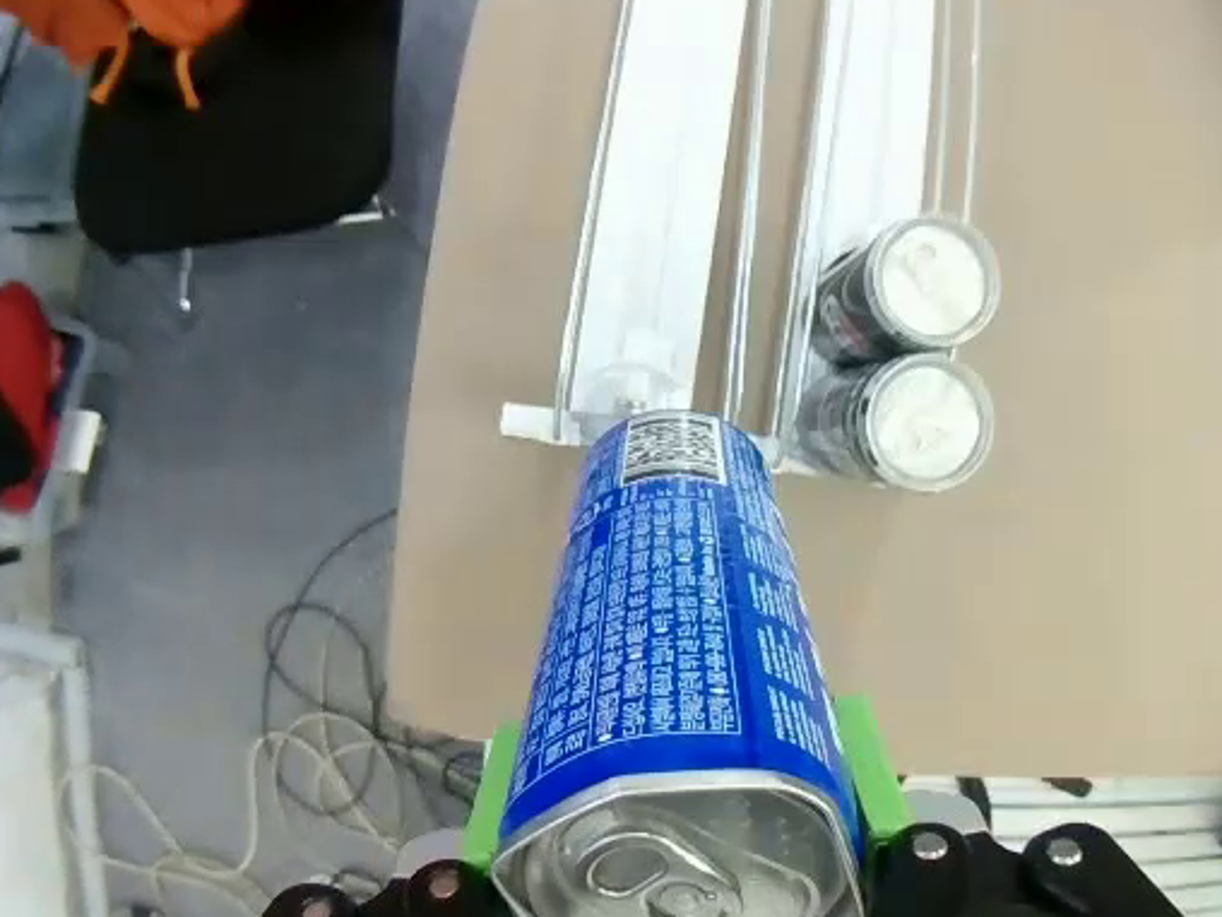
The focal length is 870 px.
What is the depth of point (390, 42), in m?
0.965
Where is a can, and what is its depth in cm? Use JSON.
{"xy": [917, 290], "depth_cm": 33.3}
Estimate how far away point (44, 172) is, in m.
1.210
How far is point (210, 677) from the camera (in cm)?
138.6
